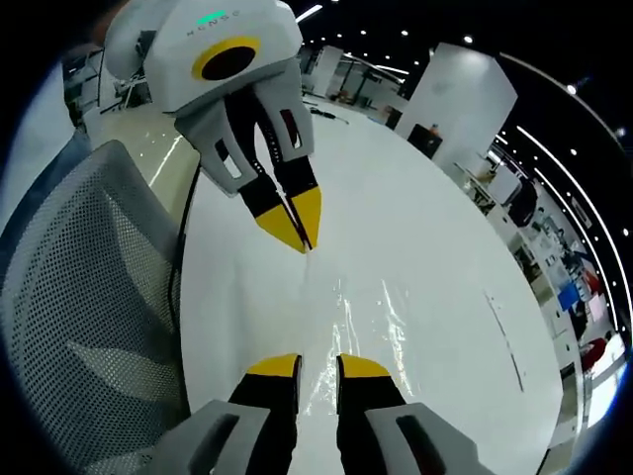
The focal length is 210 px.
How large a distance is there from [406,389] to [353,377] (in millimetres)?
184

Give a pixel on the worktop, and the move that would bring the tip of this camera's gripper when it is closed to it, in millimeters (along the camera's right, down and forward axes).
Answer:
(424, 246), offset (214, -64, 269)

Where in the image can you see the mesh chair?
(83, 308)

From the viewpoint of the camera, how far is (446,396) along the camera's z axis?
0.194 m

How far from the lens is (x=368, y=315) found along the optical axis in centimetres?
24.9

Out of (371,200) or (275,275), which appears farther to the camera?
(371,200)

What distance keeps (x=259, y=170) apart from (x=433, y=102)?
290.9 cm

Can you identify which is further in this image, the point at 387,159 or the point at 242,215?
the point at 387,159

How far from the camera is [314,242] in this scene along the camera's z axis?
157 mm

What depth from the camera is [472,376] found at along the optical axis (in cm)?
22.3

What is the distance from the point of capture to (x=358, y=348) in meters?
0.215

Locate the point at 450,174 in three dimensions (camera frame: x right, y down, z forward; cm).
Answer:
(165.7, -95.2, 208.2)

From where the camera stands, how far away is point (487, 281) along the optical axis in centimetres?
41.6

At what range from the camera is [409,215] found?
1.515ft

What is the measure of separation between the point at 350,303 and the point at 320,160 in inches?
15.12

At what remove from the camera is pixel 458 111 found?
1590 mm

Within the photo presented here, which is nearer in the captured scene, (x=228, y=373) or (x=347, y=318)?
(x=228, y=373)

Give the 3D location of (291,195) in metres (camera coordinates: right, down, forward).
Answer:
(-0.017, -0.037, 0.134)

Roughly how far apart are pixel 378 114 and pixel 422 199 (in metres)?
5.360
